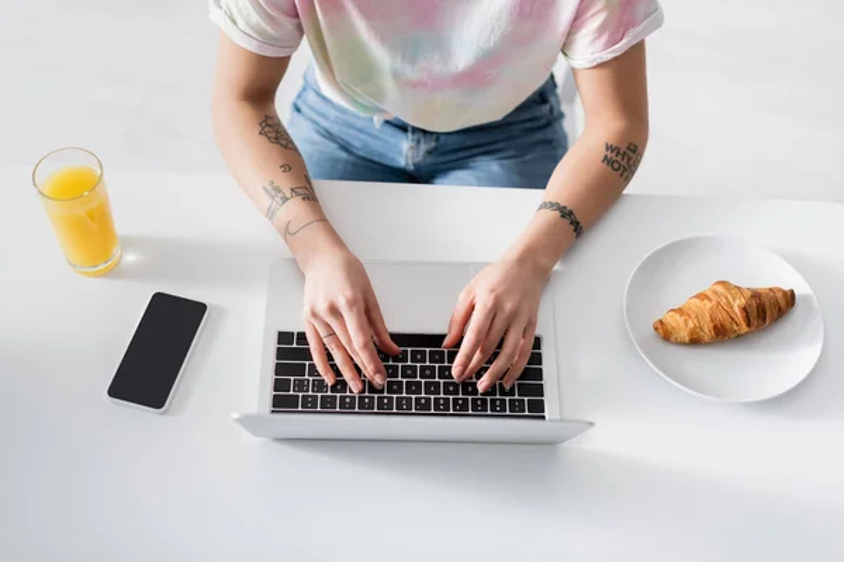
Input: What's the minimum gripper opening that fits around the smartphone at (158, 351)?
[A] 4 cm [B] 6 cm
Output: B
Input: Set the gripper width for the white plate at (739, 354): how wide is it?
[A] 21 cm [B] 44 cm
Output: A
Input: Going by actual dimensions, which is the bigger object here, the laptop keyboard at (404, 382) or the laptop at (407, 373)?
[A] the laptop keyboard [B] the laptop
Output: B
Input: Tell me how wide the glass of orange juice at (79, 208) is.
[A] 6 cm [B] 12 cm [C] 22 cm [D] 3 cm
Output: A
